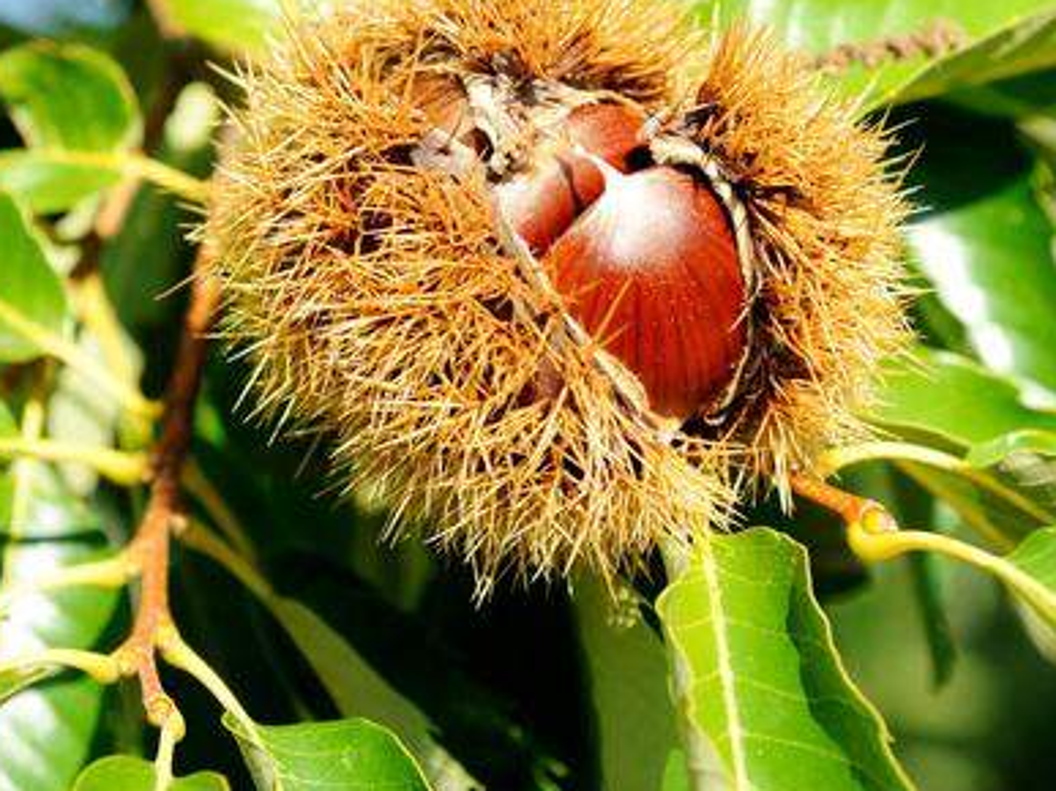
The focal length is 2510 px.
Euclidean distance the brown chestnut nut at [658, 285] to the spiny husk at [476, 320]: 2.1 centimeters
depth reading for the spiny husk at [476, 320]: 27.8 centimeters
depth of the brown chestnut nut at [658, 285]: 28.2 centimeters
camera range to pixel [645, 113]: 29.5 centimeters
pixel [500, 249] depth value: 28.2 centimeters
lens-to-pixel [683, 50] distance: 29.9 centimeters
